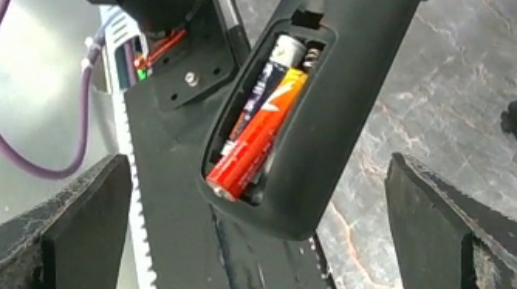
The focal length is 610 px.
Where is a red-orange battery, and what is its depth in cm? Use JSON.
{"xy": [239, 166], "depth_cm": 17.4}
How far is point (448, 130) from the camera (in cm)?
35.7
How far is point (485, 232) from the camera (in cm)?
9.4
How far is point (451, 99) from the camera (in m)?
0.36
